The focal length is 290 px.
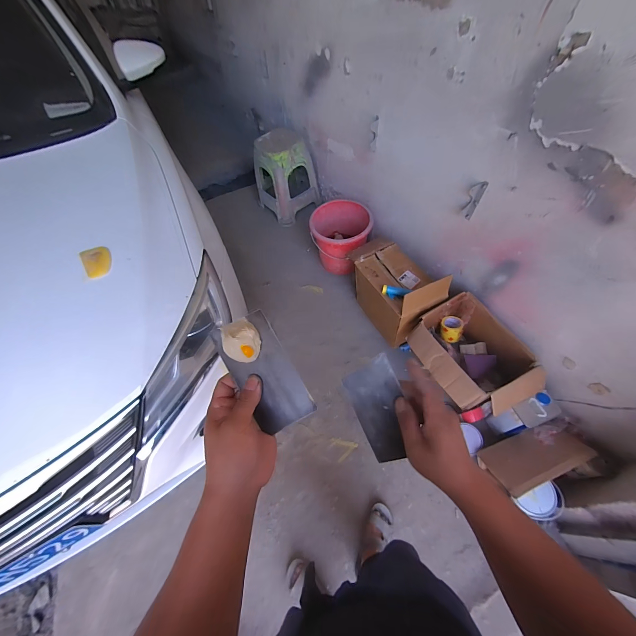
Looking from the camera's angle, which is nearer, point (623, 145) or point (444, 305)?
point (623, 145)

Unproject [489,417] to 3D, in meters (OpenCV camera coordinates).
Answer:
(0.794, 0.463, 1.320)

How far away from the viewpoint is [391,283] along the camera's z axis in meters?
1.436

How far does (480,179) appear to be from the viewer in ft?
3.647

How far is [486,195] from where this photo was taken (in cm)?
111.8

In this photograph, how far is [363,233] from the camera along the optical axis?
5.389 ft

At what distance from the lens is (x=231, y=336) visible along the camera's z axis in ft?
1.010

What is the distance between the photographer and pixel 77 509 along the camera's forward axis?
0.753 meters

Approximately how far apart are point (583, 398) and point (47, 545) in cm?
180.6

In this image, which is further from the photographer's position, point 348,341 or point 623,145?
point 348,341

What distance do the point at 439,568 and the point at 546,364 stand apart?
0.916 meters

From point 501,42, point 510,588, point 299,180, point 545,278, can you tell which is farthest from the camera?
point 299,180

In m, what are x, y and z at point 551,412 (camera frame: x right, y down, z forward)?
(0.967, 0.389, 1.178)

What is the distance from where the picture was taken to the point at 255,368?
1.061 feet

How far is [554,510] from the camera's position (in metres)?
1.073

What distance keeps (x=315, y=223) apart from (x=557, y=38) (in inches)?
50.69

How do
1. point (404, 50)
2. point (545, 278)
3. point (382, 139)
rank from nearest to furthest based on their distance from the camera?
point (545, 278)
point (404, 50)
point (382, 139)

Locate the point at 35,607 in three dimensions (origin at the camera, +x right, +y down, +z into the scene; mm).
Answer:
(-1142, 1171, 1152)

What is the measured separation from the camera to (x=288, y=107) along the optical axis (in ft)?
7.470

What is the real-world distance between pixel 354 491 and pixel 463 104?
5.215 ft

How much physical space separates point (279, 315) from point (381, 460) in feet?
5.017

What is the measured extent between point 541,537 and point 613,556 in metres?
1.125

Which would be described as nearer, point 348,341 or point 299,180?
point 348,341
